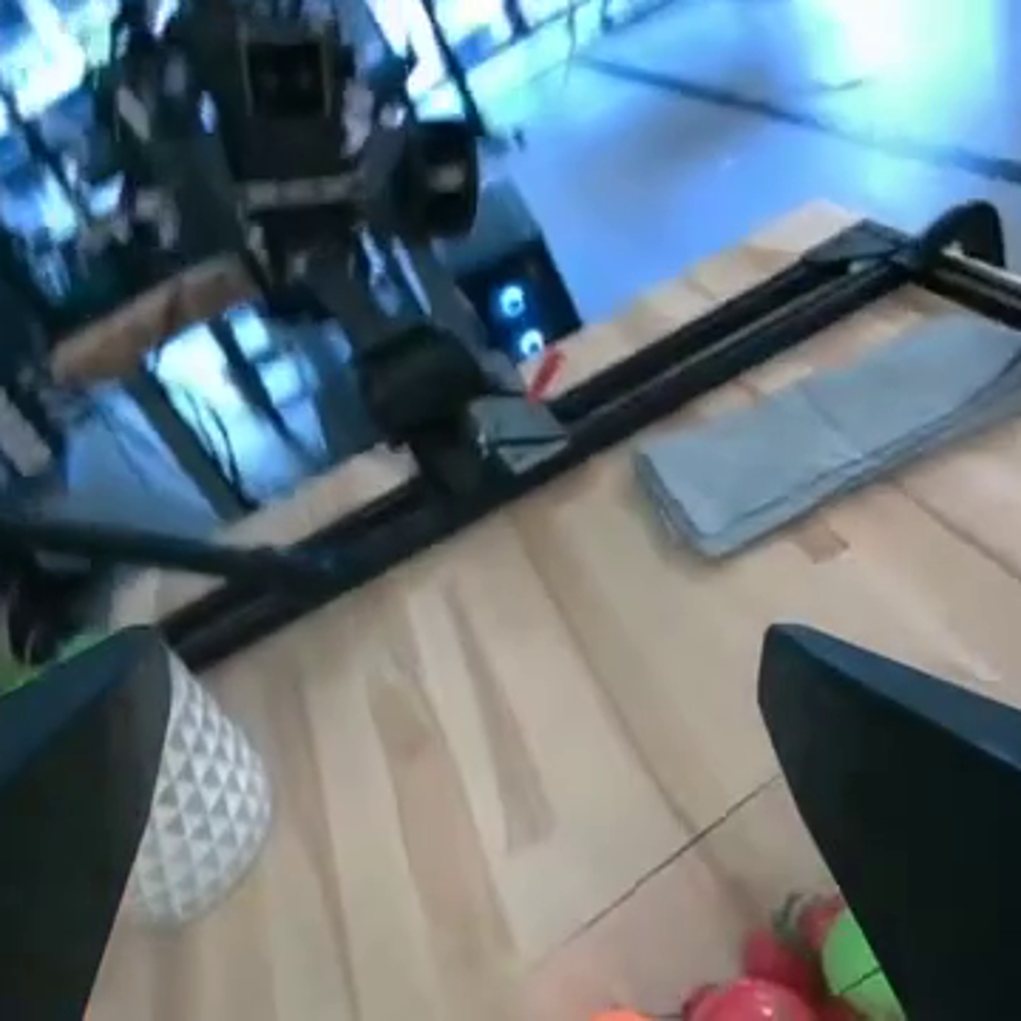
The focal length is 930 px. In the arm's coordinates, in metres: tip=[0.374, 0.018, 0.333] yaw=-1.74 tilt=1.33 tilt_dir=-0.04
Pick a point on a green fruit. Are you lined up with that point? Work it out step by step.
Green fruit: pixel (852, 974)
Spot straight below the gripper: below the picture
Gap right in the picture ~ 0.026 m
Gap up in the picture ~ 0.088 m
Picture right, in the arm's axes = (cos(yaw), sin(yaw)) = (cos(-1.74), sin(-1.74)) = (-0.168, -0.986)
Picture up, in the arm's axes = (-sin(yaw), cos(yaw)) = (0.986, -0.168)
Move = gap right * picture right + gap up * picture up = 0.026 * (-0.168, -0.986) + 0.088 * (0.986, -0.168) = (0.082, -0.040) m
New position = tip + move = (0.374, 0.018) + (0.082, -0.040) = (0.456, -0.022) m
Distance to move = sqrt(0.082**2 + (-0.040)**2) = 0.091 m
Lined up (within 0.02 m)? 0.091 >= 0.02, so no
